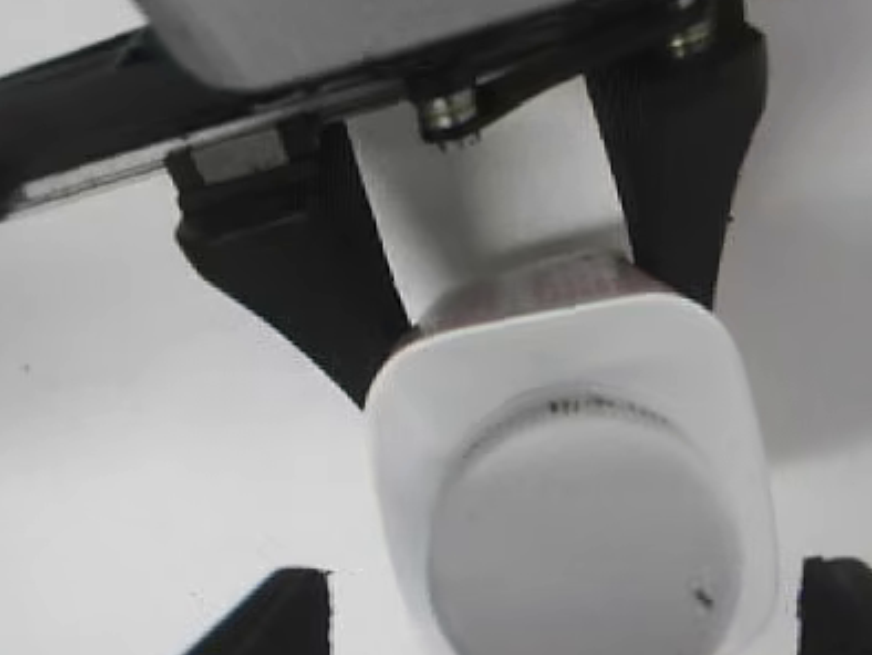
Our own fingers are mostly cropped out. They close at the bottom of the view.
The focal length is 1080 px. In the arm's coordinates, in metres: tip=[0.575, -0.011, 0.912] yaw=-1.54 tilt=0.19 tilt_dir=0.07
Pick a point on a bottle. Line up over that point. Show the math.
Bottle: at (720, 401)
Where the gripper would land: (569, 609)
Gap right in the picture ≈ 0.022 m
Gap up in the picture ≈ 0.019 m
Picture right, in the arm's axes = (cos(yaw), sin(yaw)) = (cos(-1.54), sin(-1.54)) = (0.031, -1.000)
Picture up, in the arm's axes = (-sin(yaw), cos(yaw)) = (1.000, 0.031)
Move = gap right × picture right + gap up × picture up = 0.022 × (0.031, -1.000) + 0.019 × (1.000, 0.031) = (0.020, -0.021) m
New position = tip + move = (0.575, -0.011) + (0.020, -0.021) = (0.595, -0.032) m
Distance to move = √(0.020² + (-0.021)²) = 0.029 m
Already lined up (within 0.02 m)? 0.029 ≥ 0.02, so no
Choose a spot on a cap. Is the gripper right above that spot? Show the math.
Cap: at (576, 558)
Where the gripper would land: (569, 609)
Gap right in the picture ≈ 0.001 m
Gap up in the picture ≈ 0.007 m
Picture right, in the arm's axes = (cos(yaw), sin(yaw)) = (cos(-1.54), sin(-1.54)) = (0.031, -1.000)
Picture up, in the arm's axes = (-sin(yaw), cos(yaw)) = (1.000, 0.031)
Move = gap right × picture right + gap up × picture up = 0.001 × (0.031, -1.000) + 0.007 × (1.000, 0.031) = (0.007, -0.001) m
New position = tip + move = (0.575, -0.011) + (0.007, -0.001) = (0.582, -0.012) m
Distance to move = √(0.007² + (-0.001)²) = 0.007 m
Lined up (within 0.02 m)? 0.007 < 0.02, so yes
